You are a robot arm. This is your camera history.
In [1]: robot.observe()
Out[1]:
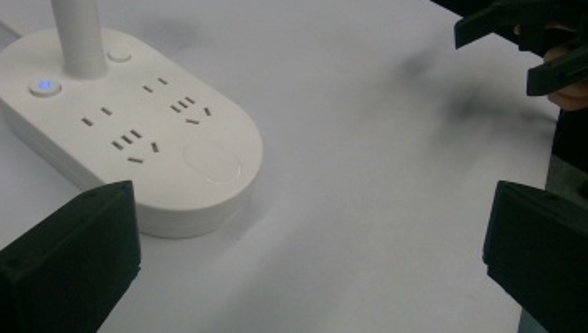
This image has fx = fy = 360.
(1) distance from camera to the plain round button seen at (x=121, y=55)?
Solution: 9.2 inches.
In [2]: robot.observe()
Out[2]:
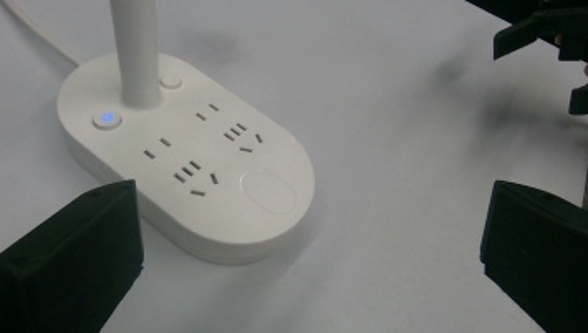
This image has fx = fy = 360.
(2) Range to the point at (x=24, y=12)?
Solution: 11.5 inches.
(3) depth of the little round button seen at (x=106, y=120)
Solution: 8.2 inches.
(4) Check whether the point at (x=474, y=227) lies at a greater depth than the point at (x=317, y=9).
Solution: No.
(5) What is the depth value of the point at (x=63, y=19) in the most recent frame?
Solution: 11.8 inches.
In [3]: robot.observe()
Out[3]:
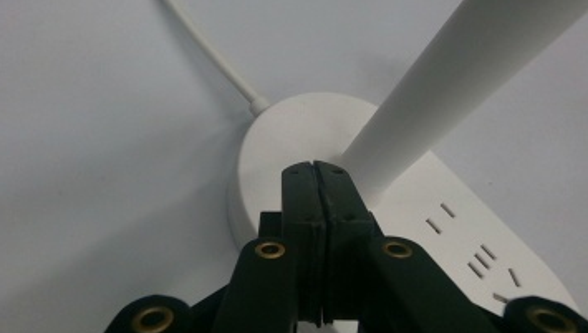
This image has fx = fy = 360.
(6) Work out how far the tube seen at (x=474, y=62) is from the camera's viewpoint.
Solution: 3.5 inches.
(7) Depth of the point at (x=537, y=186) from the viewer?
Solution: 9.3 inches.
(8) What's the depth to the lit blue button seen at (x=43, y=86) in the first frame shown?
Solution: 7.8 inches.
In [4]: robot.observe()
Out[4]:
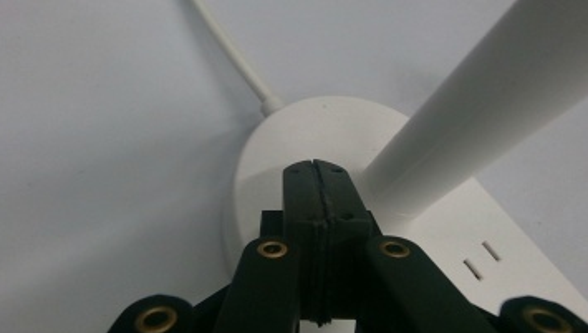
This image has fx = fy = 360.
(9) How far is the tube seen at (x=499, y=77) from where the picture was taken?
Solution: 2.8 inches.
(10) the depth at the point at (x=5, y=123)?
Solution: 5.3 inches.
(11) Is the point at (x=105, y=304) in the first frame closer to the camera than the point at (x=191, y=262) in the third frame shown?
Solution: Yes.
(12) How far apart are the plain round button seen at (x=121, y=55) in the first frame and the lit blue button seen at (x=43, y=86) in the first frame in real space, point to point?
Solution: 2.1 inches.
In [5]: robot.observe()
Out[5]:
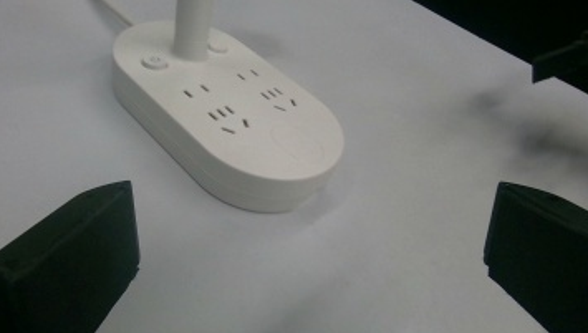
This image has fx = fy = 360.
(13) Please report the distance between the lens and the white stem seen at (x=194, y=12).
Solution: 8.6 inches.
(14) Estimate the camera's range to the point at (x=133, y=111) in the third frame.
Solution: 6.9 inches.
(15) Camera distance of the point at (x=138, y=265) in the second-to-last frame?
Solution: 4.8 inches.
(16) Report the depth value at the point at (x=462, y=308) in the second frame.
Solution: 9.3 inches.
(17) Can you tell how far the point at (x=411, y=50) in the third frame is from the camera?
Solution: 10.5 inches.
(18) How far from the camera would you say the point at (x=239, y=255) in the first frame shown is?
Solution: 8.0 inches.
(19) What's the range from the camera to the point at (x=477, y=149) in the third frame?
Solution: 9.3 inches.
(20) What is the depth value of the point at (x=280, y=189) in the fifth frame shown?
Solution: 7.6 inches.
